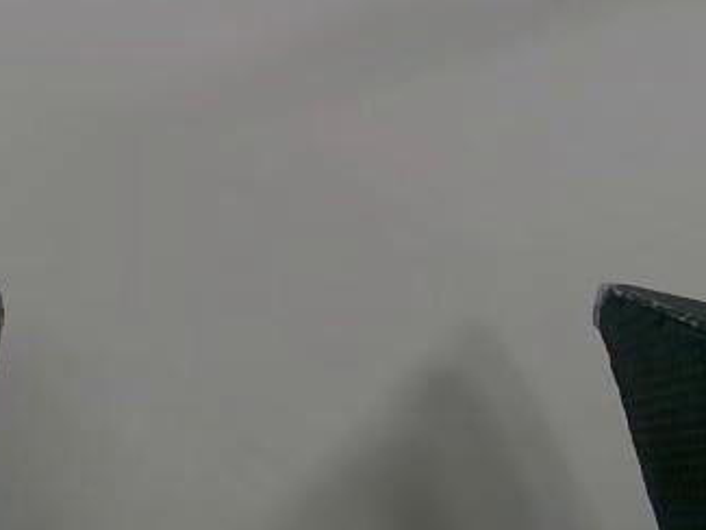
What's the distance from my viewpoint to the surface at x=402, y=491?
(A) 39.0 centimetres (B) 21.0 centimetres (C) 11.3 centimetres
C
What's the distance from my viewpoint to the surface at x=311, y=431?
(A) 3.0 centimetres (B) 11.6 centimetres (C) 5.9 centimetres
B
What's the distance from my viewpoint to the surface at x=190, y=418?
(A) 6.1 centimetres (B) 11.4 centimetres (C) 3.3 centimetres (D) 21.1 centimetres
B
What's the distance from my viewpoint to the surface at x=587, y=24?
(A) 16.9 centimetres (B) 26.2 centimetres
A
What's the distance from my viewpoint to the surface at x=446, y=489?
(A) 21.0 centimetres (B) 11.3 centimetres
B
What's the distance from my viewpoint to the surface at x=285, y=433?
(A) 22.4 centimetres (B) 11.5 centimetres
B
